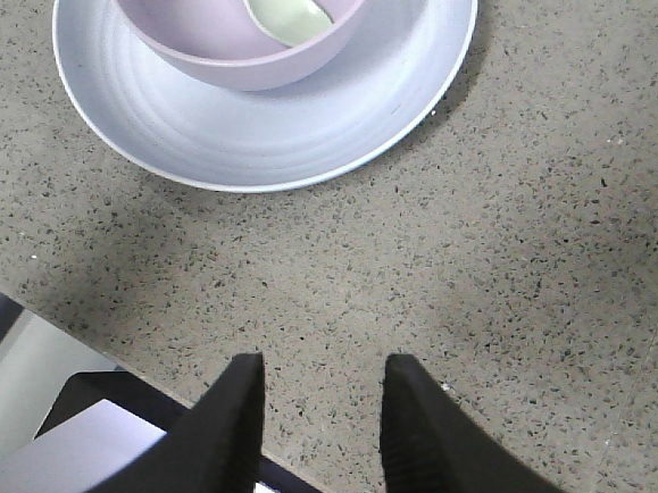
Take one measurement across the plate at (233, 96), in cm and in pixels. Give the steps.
Real size ≈ 18.1 cm
Opposite edges: (69, 96), (441, 96)
Size in pixels = 441 - 69 = 372 px
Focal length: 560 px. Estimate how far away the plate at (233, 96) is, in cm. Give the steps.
Depth = focal length × real size / size in pixels = 560 × 18.1 / 372 = 27.2 cm
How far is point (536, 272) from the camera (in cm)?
26.7
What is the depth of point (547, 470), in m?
0.242
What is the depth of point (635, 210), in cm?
27.3
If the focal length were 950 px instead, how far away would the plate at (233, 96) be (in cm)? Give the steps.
Depth = focal length × real size / size in pixels = 950 × 18.1 / 372 = 46.2 cm
